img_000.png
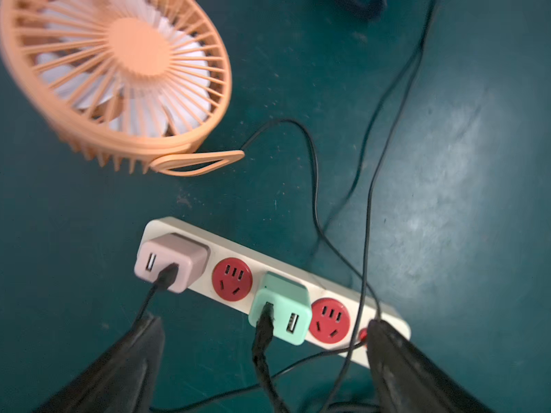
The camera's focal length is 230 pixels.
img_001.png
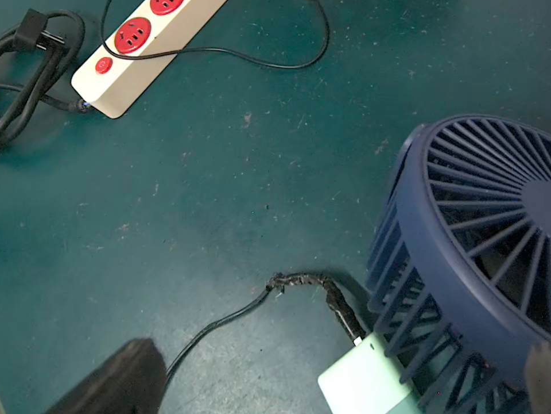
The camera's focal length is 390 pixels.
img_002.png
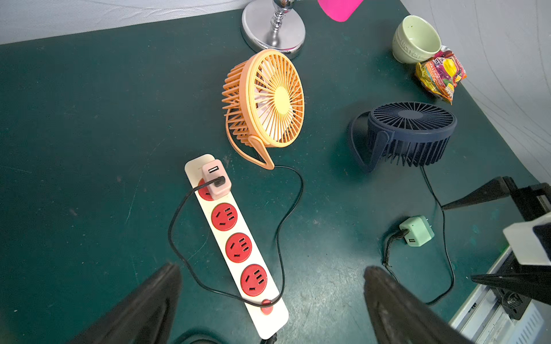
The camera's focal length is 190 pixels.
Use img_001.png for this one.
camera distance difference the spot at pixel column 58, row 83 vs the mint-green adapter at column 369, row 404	8.5 inches
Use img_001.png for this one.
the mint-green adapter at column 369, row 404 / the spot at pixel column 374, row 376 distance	0.5 inches
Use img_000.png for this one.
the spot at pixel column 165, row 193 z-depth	9.2 inches
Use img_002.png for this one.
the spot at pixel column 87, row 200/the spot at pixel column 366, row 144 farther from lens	The spot at pixel column 366, row 144
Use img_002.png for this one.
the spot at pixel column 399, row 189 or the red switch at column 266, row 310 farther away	The spot at pixel column 399, row 189
